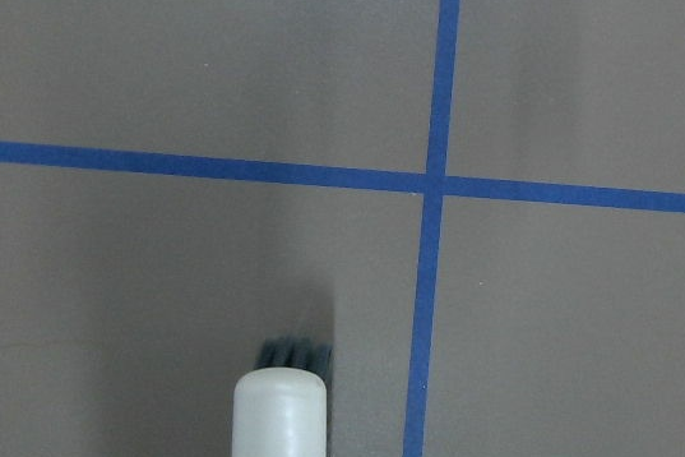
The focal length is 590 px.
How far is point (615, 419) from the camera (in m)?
0.306
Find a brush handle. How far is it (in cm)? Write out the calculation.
Position in the image: (278, 407)
Endpoints: (232, 435), (325, 435)
Size in the image = 325 − 232 = 93 px
Real size ≈ 3.8 cm
Distance from the camera = focal length × real size ÷ size in the image = 590 × 3.8 ÷ 93 = 24.1 cm
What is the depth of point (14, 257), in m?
0.282
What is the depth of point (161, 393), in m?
0.289
